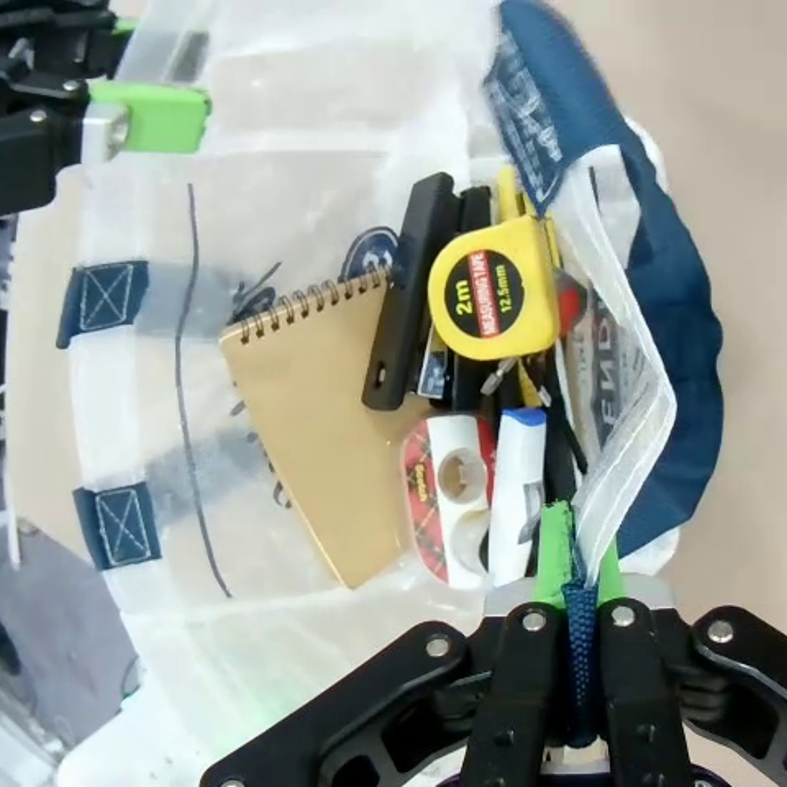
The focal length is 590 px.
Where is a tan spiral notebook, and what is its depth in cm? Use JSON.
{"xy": [299, 356], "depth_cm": 28.0}
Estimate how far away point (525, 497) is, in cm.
27.8
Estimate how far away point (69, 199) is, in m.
0.413
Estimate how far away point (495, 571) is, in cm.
29.2
